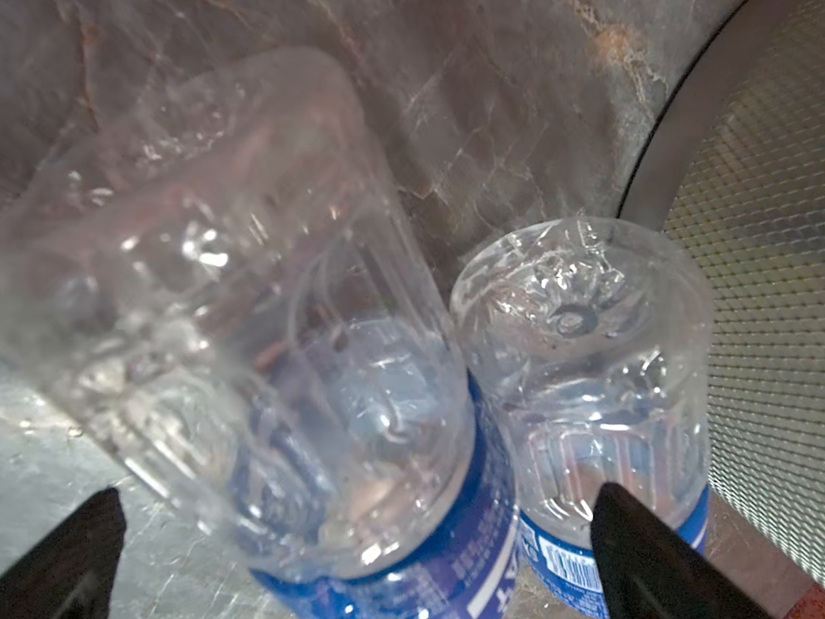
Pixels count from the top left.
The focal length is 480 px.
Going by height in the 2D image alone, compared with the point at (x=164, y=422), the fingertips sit lower.
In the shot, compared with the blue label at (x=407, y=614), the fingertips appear higher.
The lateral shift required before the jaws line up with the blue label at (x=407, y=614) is 0.011 m to the right.
